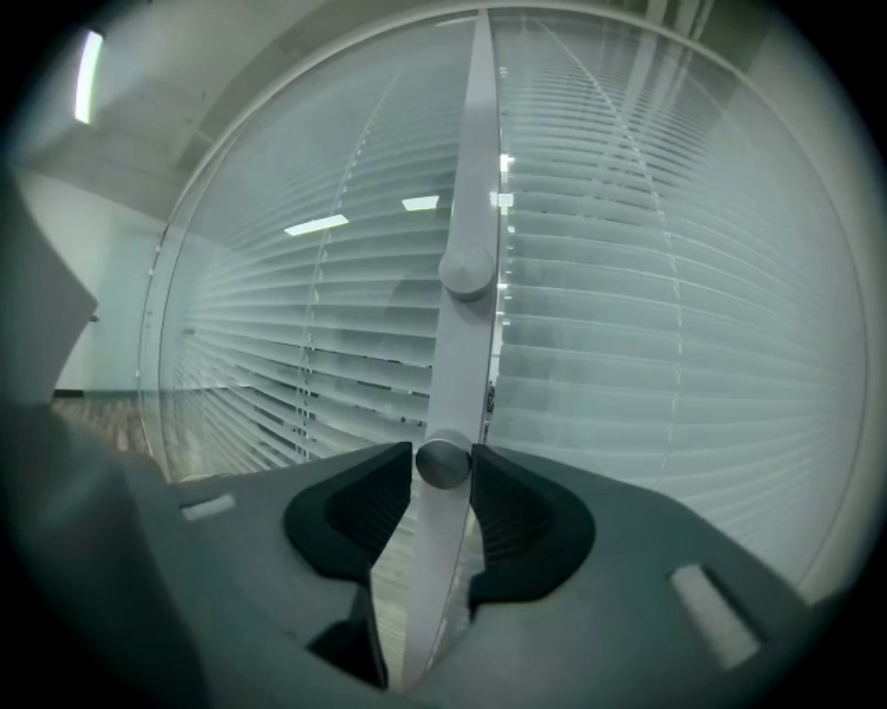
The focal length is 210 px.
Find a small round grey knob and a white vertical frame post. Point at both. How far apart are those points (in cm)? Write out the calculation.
Small round grey knob: pixel (466, 272), depth ~ 10.9 cm
White vertical frame post: pixel (460, 373), depth ~ 12.1 cm
Offset across the image ~ 5.6 cm
Depth offset = 12.1 - 10.9 = 1.2 cm
Total distance = sqrt(offset across the image**2 + depth offset**2) = sqrt(5.6**2 + 1.2**2) = 5.7 cm
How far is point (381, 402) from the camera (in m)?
0.169
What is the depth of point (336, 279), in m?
0.185
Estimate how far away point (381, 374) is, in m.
0.169
